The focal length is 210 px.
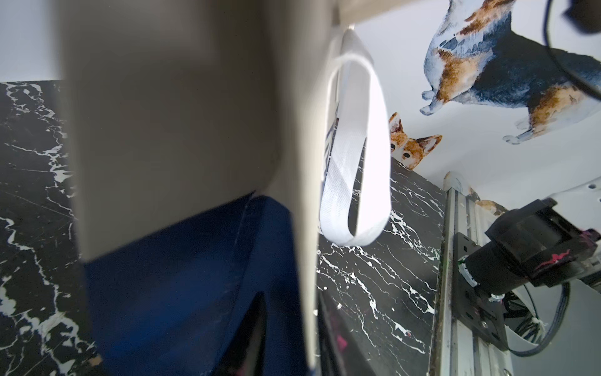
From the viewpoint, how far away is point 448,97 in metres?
0.531

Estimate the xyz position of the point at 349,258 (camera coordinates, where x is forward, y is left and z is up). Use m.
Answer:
(0.311, -0.082, -0.105)

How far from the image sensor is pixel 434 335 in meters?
0.273

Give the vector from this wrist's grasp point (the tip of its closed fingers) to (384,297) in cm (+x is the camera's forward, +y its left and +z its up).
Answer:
(19.1, -12.3, -9.5)

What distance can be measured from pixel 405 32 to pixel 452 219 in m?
0.448

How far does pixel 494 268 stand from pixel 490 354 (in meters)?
0.107

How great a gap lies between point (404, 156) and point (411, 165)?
3.3cm

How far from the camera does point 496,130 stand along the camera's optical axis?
50.2cm

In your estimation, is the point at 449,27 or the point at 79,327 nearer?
the point at 79,327

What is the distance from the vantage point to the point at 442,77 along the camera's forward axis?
52.5 centimetres

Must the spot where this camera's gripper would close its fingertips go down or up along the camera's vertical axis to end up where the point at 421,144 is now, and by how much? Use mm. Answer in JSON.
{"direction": "up", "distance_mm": 155}

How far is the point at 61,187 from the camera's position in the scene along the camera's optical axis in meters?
0.245

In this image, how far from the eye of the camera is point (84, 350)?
6.45 inches

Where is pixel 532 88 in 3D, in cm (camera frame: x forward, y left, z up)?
(44.4, -50.6, 18.8)

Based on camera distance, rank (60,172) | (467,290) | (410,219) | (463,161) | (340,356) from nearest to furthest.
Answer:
(340,356) → (60,172) → (467,290) → (410,219) → (463,161)

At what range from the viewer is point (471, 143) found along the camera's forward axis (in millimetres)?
539

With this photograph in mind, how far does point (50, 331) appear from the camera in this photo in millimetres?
165

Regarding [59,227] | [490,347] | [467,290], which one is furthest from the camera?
[467,290]

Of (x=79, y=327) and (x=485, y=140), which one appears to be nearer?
(x=79, y=327)

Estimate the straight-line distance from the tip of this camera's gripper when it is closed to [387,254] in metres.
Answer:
0.296

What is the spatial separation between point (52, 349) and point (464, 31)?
782mm

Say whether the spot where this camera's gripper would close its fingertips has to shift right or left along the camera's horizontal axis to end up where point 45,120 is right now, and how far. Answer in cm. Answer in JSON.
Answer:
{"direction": "left", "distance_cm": 36.1}

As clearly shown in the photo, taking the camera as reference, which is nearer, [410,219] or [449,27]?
[410,219]

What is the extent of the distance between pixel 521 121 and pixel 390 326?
53.6 centimetres

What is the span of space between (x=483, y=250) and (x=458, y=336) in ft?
0.430

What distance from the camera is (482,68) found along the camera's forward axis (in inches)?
18.78

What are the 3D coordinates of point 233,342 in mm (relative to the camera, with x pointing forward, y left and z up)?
(67, 19, -48)
